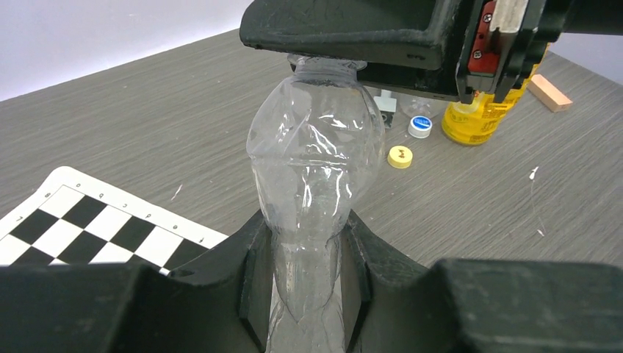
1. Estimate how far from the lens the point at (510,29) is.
~0.075 m.
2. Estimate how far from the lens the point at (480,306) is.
~0.033 m.
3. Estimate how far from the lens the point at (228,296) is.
~0.066 m.
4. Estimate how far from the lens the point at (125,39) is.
~0.559 m.
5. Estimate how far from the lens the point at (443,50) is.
~0.083 m.
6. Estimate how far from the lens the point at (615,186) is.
~0.385 m.
